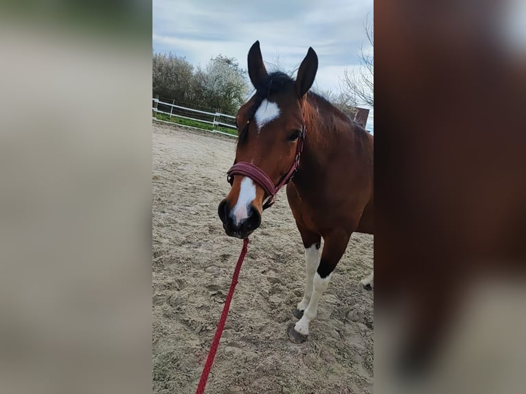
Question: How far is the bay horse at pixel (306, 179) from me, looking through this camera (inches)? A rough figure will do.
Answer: Approximately 78in.

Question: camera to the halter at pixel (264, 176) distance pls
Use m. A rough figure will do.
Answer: Somewhere near 1.57m.

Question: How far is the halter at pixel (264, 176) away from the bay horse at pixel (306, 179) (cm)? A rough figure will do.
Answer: Just about 48cm.

